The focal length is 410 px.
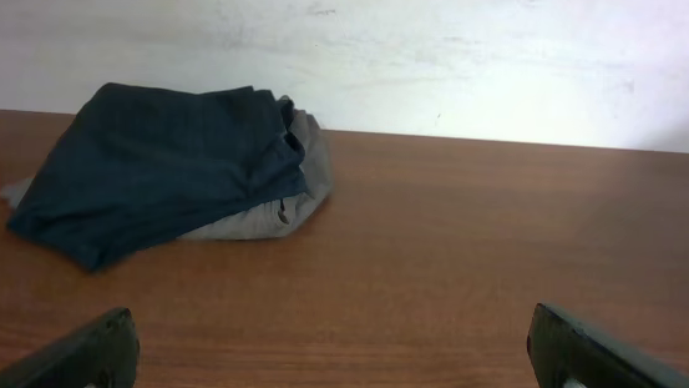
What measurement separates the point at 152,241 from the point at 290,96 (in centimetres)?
31.2

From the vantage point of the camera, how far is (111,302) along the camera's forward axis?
0.310 meters

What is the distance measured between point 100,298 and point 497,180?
0.452m

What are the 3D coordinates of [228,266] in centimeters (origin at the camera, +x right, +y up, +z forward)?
(-10.2, -6.3, 35.5)

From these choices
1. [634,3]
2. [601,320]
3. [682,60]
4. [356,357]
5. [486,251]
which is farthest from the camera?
[682,60]

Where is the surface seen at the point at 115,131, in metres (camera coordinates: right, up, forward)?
(-0.258, 0.070, 0.444)

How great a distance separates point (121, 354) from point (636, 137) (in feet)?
2.439

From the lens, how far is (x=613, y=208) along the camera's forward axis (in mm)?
482

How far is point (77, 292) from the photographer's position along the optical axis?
12.42 inches

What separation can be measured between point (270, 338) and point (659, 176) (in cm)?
57.3

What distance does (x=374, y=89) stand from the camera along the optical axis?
23.11 inches

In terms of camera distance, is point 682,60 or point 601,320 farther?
point 682,60

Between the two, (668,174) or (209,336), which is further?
(668,174)

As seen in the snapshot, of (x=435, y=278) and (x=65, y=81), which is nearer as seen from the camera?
(x=435, y=278)

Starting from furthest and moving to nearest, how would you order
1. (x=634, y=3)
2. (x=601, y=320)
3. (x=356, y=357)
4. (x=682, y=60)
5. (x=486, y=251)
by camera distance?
1. (x=682, y=60)
2. (x=634, y=3)
3. (x=486, y=251)
4. (x=601, y=320)
5. (x=356, y=357)

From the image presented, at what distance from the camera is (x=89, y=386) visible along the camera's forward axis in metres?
0.079

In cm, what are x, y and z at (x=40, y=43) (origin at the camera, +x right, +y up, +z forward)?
(-43.1, 21.3, 55.2)

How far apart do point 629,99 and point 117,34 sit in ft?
2.425

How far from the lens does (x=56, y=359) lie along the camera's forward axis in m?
0.069

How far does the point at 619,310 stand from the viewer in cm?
34.5

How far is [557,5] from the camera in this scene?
52.6cm

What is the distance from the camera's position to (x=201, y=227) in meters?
0.373

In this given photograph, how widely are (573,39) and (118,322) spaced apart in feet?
2.074
